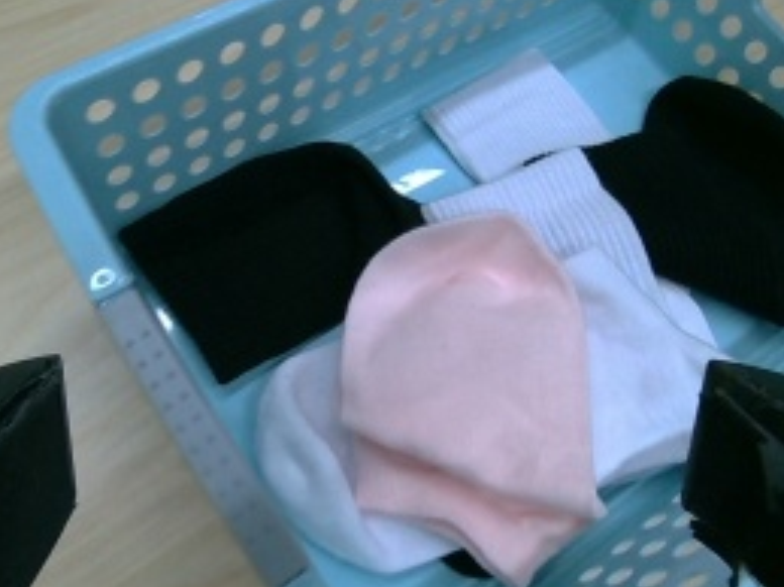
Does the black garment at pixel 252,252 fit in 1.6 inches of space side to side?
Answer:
No.
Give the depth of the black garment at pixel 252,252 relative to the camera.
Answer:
24.7 centimetres, roughly.
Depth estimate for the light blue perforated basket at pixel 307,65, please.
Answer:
I'd say 23.1 centimetres.
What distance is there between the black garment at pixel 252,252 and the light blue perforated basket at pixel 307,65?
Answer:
Looks like 6.9 centimetres.
